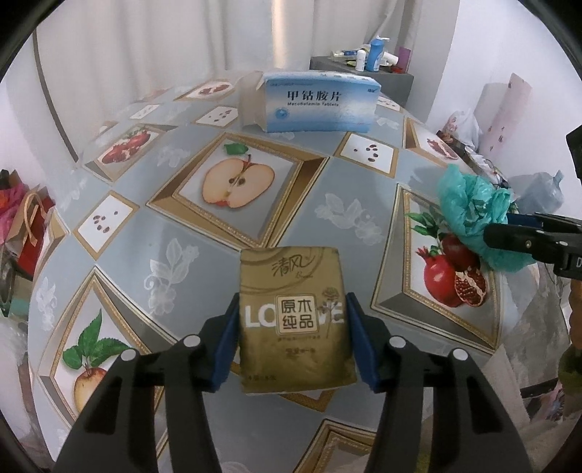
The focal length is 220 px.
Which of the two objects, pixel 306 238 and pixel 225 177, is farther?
pixel 225 177

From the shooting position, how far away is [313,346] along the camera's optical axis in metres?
0.094

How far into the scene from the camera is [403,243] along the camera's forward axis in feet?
0.526

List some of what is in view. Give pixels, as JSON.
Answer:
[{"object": "red paper bag", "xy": [31, 226]}]

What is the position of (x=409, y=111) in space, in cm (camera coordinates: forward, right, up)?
(108.1, 74.9, 84.3)

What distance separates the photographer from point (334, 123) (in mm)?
231

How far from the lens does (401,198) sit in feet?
0.610

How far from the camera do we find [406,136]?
254 millimetres

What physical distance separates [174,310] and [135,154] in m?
0.225

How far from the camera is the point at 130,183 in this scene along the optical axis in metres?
0.192

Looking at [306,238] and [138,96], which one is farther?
[138,96]

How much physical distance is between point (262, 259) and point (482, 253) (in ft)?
0.606

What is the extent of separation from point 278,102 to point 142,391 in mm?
250

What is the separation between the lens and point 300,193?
0.602ft

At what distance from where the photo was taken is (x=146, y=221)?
0.541 feet

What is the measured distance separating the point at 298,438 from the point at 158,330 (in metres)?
0.108

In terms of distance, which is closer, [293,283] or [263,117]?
[293,283]

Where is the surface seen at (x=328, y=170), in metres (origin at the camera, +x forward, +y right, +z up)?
(0.201, 0.035, 0.070)
